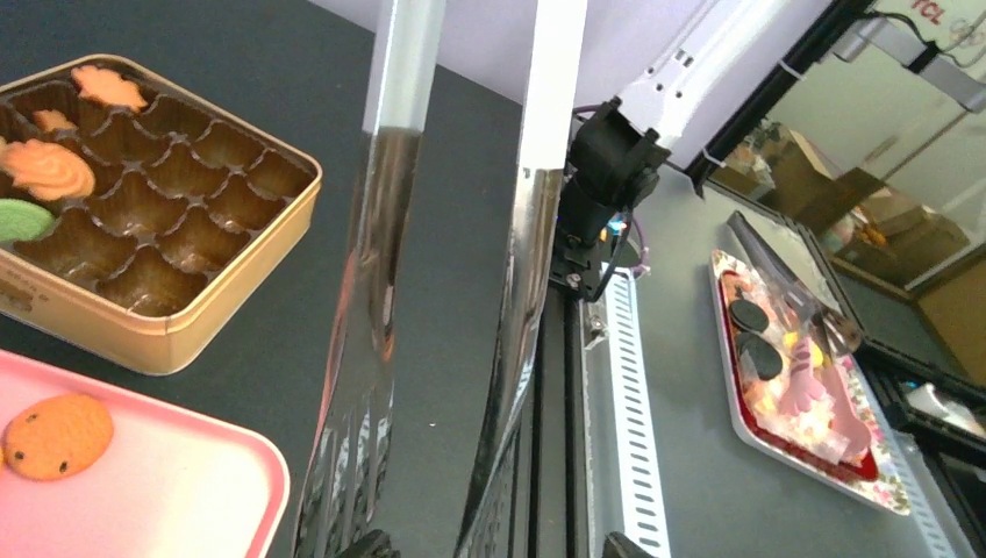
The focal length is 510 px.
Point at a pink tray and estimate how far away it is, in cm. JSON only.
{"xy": [179, 494], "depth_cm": 25.8}
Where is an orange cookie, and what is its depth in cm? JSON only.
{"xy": [59, 435], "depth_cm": 24.7}
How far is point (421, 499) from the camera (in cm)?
31.4
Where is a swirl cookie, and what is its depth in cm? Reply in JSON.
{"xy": [49, 171], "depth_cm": 28.4}
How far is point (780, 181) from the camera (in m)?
2.987
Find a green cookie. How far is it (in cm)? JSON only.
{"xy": [26, 217], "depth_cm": 27.6}
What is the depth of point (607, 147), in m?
0.473
